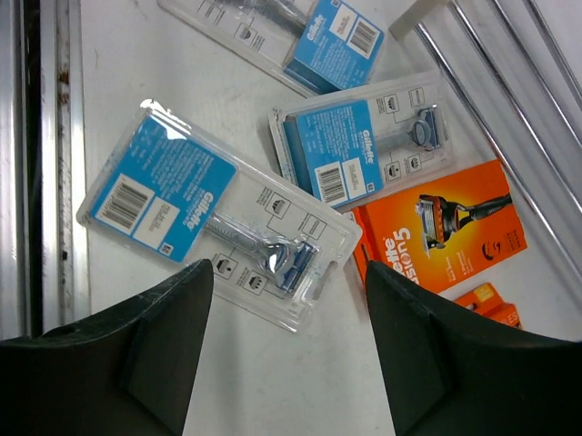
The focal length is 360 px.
Give your best guess for how wide the orange pack at (x=441, y=231) is.
A. 0.096 meters
B. 0.135 meters
A
